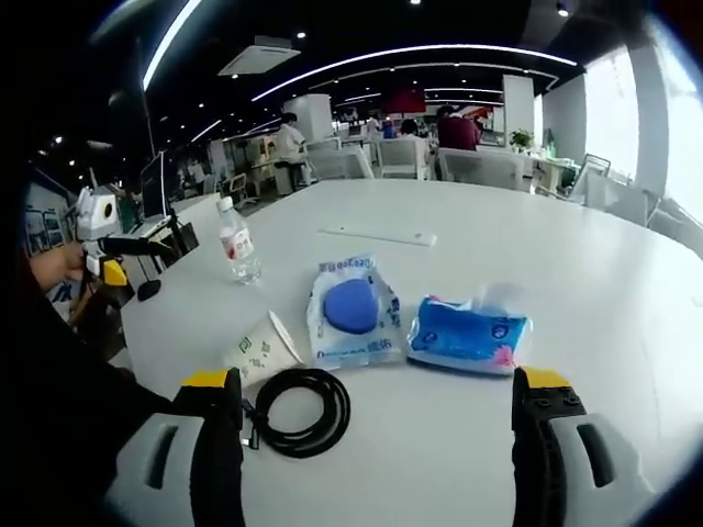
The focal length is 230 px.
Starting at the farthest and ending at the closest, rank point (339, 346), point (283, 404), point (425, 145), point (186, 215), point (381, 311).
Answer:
point (425, 145) → point (186, 215) → point (381, 311) → point (339, 346) → point (283, 404)

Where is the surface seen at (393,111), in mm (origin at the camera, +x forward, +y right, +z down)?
(3022, 352, -2452)

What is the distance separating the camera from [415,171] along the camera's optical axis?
7.849 ft

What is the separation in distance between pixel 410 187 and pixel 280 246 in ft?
2.036

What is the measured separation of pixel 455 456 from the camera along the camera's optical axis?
15.9 centimetres

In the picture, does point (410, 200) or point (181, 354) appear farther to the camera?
point (410, 200)

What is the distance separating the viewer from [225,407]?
0.208 feet

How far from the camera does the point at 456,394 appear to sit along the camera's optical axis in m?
0.219

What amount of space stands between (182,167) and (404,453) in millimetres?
6211

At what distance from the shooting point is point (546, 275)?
365mm

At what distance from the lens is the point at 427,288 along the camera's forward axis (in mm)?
381

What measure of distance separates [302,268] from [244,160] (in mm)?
5577

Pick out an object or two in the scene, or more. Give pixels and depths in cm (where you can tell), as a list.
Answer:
- blue tissue pack (467,334): 25.4 cm
- tipped paper cup (263,348): 22.7 cm
- blue-and-white pouch (352,310): 33.7 cm
- white table (571,253)
- water bottle (235,244)
- coiled black cable (302,407)

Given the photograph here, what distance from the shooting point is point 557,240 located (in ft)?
1.539

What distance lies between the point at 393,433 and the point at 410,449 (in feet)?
0.084

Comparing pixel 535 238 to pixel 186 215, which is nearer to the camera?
pixel 535 238

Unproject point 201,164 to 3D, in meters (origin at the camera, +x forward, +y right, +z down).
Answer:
(4.051, -4.068, -2.503)

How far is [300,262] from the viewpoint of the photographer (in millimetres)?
493
